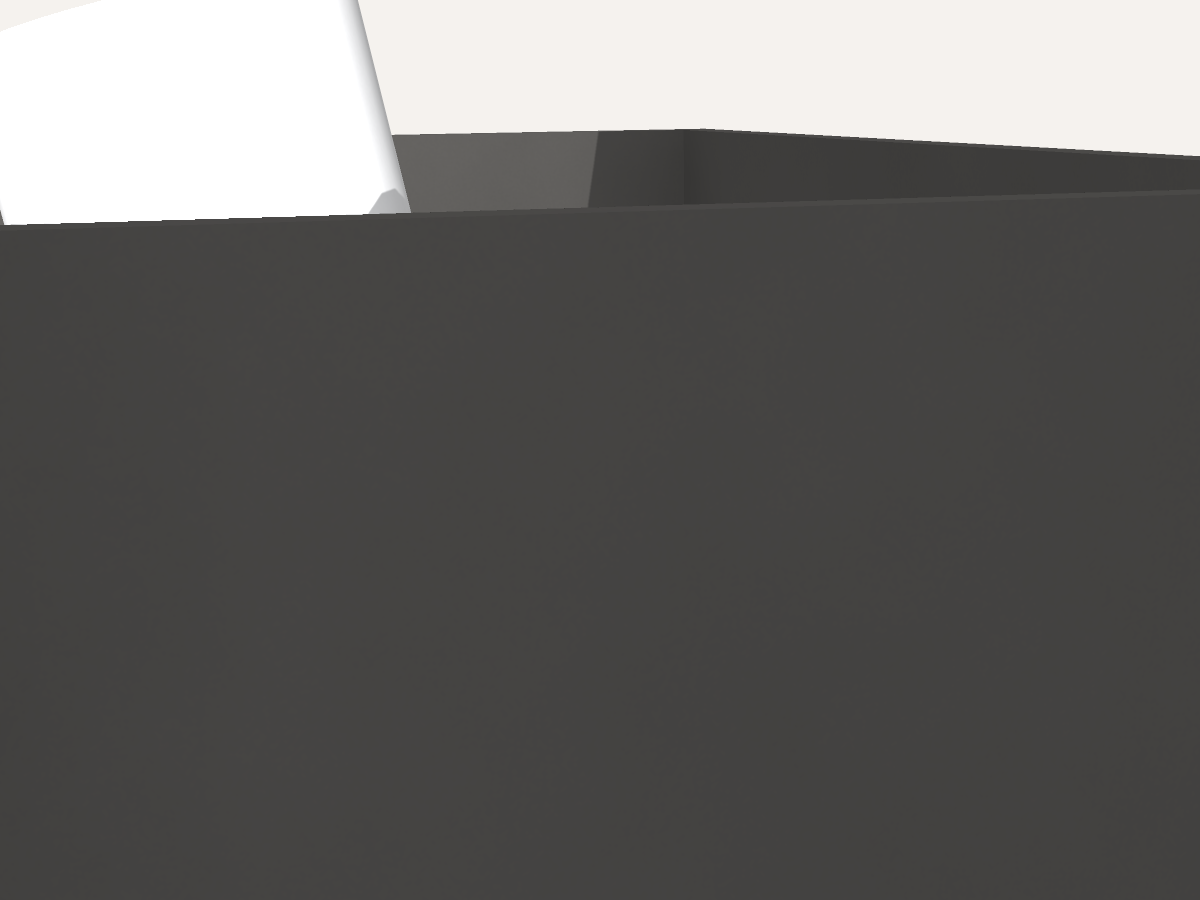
What's the distance to the surface at <716, 835> from the camera position (millimeters)?
Answer:
The surface at <716, 835> sits about 260mm away.
What's the distance to the surface at <1098, 856> from the camera position (millimeters)?
Answer:
The surface at <1098, 856> sits about 276mm away.
What's the distance to the surface at <413, 593> from the camera position (millimeters)?
Answer:
The surface at <413, 593> sits about 244mm away.
What's the distance to the surface at <368, 470> from the camera position (millimeters)?
Answer:
The surface at <368, 470> sits about 241mm away.
What's the distance to the surface at <709, 373> from the camera position (millimeters)?
Answer:
The surface at <709, 373> sits about 250mm away.
